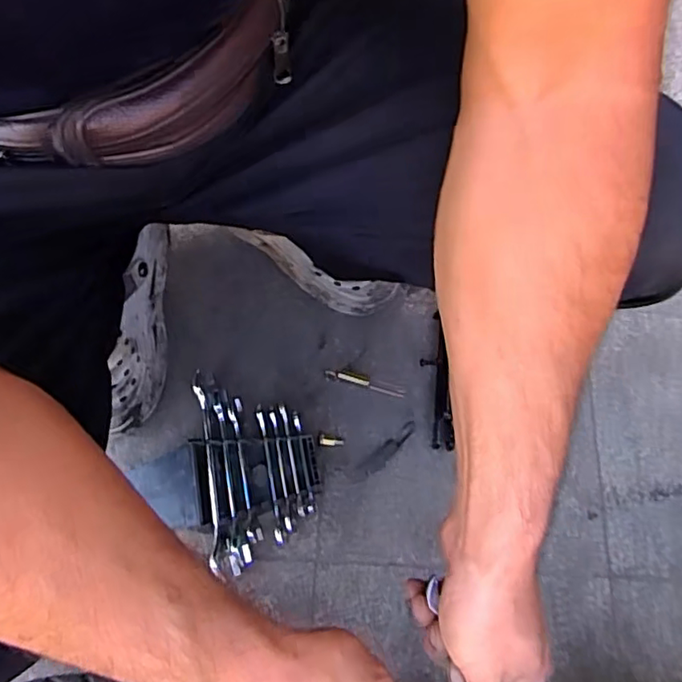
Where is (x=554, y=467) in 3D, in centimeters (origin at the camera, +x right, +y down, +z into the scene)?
(11.4, 6.7, 31.6)

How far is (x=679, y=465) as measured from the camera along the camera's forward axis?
2.143ft

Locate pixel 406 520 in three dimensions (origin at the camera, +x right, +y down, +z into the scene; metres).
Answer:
(0.070, 0.191, 0.629)

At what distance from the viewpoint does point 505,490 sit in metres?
0.32

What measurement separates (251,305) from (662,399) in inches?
19.68

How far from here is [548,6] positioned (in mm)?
236

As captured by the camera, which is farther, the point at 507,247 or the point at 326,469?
the point at 326,469

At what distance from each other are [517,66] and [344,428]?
46.6 centimetres

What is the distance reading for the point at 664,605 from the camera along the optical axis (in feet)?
1.97

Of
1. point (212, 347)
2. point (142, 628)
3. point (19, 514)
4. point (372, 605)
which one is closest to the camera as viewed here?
point (19, 514)

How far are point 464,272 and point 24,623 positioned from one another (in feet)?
0.83

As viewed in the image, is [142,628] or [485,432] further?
[485,432]

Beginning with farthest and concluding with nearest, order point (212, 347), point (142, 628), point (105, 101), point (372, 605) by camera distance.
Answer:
point (212, 347)
point (372, 605)
point (105, 101)
point (142, 628)

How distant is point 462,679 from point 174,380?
17.65 inches

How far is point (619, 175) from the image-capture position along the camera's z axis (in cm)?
25.9

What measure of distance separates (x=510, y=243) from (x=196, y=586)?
22.6 centimetres

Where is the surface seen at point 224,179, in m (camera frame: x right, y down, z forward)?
(-0.075, -0.104, 0.380)

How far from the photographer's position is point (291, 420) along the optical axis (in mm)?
637

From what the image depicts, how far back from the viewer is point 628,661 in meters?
0.58

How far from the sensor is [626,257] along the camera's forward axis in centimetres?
28.3

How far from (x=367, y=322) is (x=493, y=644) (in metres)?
0.43

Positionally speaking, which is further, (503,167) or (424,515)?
(424,515)

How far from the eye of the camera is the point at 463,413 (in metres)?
0.34
